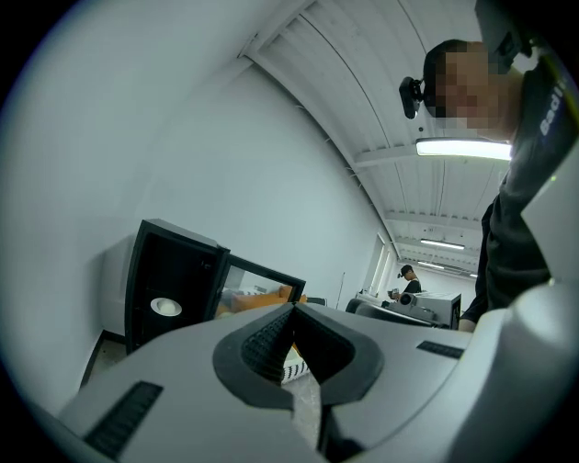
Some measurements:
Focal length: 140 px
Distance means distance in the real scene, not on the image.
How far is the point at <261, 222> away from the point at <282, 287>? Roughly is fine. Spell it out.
Seventy-four centimetres.

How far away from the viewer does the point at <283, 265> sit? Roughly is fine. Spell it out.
One hundred forty-one centimetres.

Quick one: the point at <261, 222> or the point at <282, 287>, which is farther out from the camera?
The point at <261, 222>.

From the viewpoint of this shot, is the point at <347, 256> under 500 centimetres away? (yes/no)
Yes.

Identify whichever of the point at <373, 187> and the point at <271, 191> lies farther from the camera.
The point at <373, 187>.

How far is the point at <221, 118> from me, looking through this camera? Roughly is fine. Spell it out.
Eighty-nine centimetres.

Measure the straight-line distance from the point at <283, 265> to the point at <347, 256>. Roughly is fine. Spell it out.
One hundred twenty-eight centimetres.

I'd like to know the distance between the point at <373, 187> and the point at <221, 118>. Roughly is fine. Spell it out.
Two hundred fifty-three centimetres.

